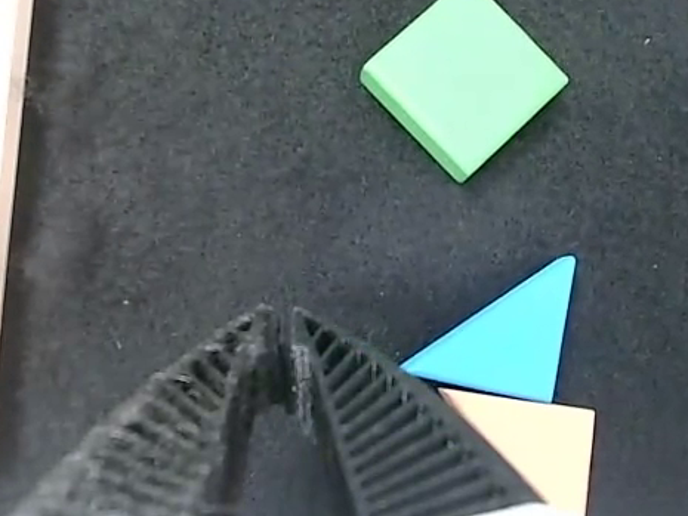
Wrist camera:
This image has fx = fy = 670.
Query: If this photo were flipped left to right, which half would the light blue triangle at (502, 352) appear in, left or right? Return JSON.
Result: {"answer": "left"}
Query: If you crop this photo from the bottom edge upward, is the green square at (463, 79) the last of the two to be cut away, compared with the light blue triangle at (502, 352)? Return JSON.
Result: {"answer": "yes"}
